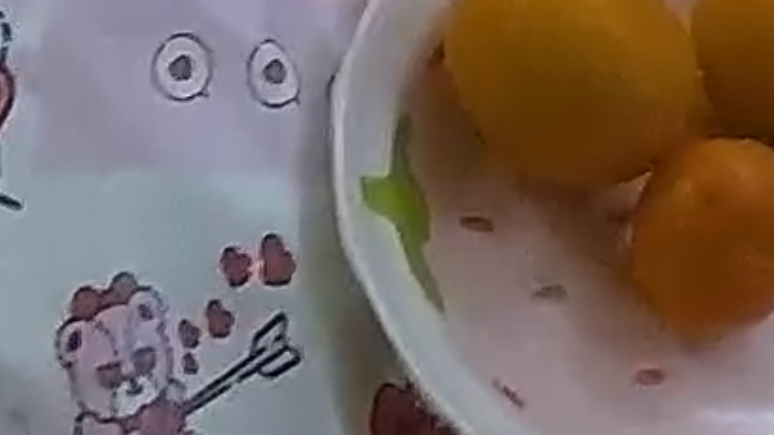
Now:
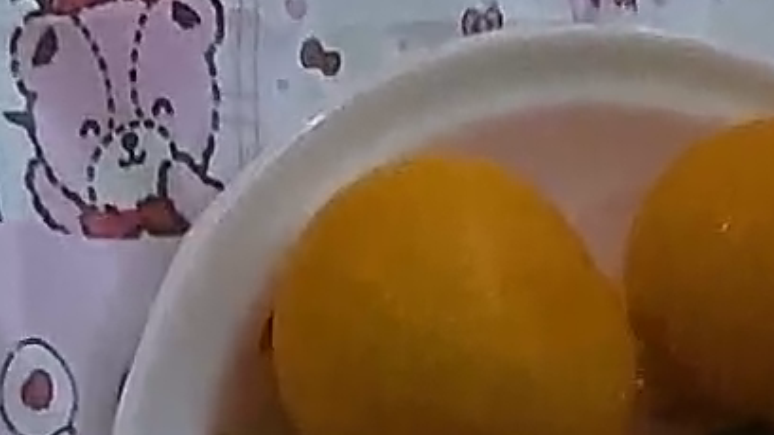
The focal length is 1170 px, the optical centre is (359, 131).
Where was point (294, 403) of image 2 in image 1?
[457, 82]
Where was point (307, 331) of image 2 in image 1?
[467, 34]
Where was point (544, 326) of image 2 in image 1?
[635, 25]
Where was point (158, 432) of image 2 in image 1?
[363, 99]
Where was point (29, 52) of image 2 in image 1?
out of view
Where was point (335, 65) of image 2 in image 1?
out of view
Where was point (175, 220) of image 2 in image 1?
out of view
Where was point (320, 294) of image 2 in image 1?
out of view
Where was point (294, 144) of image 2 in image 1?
out of view
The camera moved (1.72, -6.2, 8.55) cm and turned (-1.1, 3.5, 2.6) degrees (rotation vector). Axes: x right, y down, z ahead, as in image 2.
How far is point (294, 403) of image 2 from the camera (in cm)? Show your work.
In image 1: (457, 82)
Lens distortion: small
Without the rotation = (457, 82) rotated by (1.1, -3.5, -2.6) degrees = (383, 57)
Shift in y = 57 − 403 = -346 px
Pixels from centre = 57 − 131 = -74 px
Depth = (focal length × move down − pixels from centre × move ahead) / shift = (1170 × (-6.2) − (-74) × 8.55) / (-346) = (-7254 − (-632.7)) / (-346) = -6621.3 / (-346) = 19.1 cm
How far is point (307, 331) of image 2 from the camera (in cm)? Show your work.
In image 1: (467, 34)
Lens distortion: small
Without the rotation = (467, 34) rotated by (1.1, -3.5, -2.6) degrees = (390, 9)
Shift in y = 9 − 331 = -322 px
Pixels from centre = 9 − 131 = -122 px
Depth = (focal length × move down − pixels from centre × move ahead) / shift = (1170 × (-6.2) − (-122) × 8.55) / (-322) = (-7254 − (-1043.1)) / (-322) = -6210.9 / (-322) = 19.3 cm
